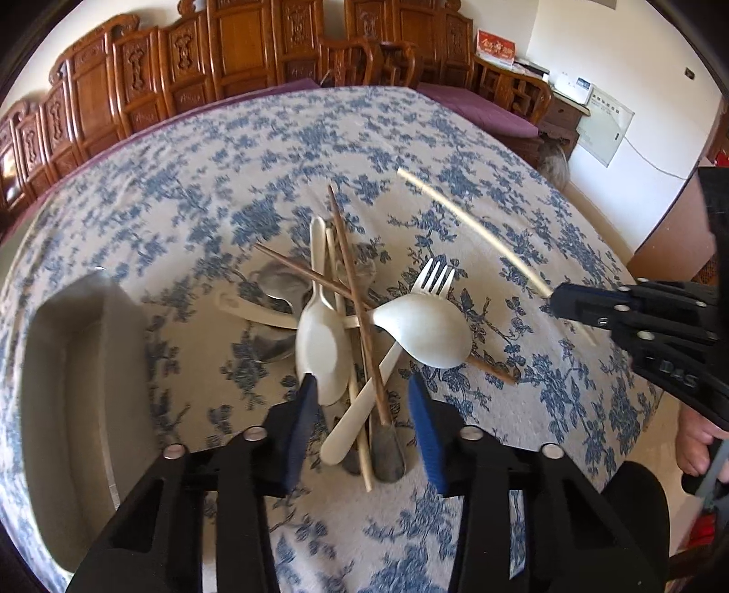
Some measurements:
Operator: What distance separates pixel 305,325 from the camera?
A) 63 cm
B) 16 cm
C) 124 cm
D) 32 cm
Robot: B
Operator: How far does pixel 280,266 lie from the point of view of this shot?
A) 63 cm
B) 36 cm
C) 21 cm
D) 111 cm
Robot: C
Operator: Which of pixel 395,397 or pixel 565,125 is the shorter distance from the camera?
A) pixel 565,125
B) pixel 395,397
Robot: B
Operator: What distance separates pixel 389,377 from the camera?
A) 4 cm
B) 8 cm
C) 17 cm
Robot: C
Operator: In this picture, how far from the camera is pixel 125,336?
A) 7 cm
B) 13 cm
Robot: B
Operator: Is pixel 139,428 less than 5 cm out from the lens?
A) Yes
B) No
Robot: B
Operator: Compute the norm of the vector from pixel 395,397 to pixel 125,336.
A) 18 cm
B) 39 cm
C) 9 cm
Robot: A
